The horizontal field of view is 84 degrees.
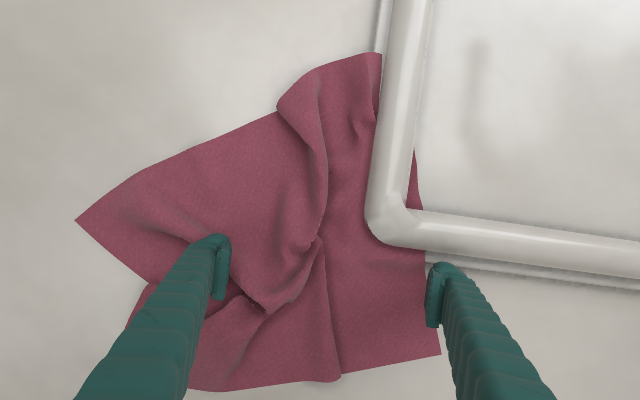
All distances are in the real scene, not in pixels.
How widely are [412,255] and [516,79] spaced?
19.2 centimetres

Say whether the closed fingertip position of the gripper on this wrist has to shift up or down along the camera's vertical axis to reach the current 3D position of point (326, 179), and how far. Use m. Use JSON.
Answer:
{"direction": "up", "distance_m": 0.081}

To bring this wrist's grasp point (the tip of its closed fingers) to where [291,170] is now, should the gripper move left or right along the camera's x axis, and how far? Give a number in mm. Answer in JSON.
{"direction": "left", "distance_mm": 32}

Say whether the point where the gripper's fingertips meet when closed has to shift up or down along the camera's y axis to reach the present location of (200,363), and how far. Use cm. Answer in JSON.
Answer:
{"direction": "down", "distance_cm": 7.9}

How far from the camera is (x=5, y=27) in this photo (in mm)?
307

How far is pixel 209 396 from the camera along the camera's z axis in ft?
1.058

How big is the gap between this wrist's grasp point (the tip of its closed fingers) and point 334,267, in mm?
30

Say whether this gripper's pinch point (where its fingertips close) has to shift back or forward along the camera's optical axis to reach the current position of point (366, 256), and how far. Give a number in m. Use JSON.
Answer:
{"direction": "forward", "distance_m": 0.026}

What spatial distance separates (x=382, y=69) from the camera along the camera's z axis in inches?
12.74

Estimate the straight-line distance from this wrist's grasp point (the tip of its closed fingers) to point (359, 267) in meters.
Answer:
0.043

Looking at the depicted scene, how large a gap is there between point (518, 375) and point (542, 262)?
0.242 metres

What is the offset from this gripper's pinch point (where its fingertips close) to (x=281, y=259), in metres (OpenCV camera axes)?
(-0.040, -0.012, 0.011)

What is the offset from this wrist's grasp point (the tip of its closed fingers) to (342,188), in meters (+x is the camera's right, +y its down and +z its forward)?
(0.014, -0.074, 0.024)

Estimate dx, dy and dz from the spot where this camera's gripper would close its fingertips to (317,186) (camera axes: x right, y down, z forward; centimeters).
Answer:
(-0.8, -7.5, 1.1)

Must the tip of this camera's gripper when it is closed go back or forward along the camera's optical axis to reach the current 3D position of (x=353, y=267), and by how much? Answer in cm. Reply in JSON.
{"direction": "forward", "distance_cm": 2.9}

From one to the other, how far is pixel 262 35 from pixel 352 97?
0.327ft

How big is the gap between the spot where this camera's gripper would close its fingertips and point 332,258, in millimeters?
30

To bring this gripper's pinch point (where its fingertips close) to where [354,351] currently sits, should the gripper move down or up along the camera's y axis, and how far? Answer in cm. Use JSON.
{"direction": "down", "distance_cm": 7.8}

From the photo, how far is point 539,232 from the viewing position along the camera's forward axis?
32.2 cm

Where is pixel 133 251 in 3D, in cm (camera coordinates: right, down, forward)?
(-16.6, 4.6, 31.6)
